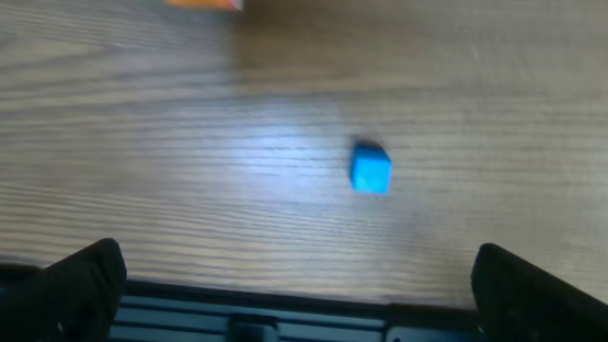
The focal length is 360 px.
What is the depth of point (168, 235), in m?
0.31
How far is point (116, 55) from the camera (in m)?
0.27
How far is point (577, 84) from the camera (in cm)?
26.6
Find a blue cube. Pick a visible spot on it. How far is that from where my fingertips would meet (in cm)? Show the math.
Where the fingertips would meet: at (297, 259), depth ≈ 9.9 cm
Blue cube: at (371, 164), depth ≈ 26.0 cm
Forward = object depth - fingertip depth = 26.0 - 9.9 = 16.1 cm
Right of the fingertips ≈ 5.4 cm
Down from the fingertips ≈ -1.9 cm
Distance = √(forward² + right² + down²) = √(16.1² + 5.4² + (-1.9)²) = 17.1 cm
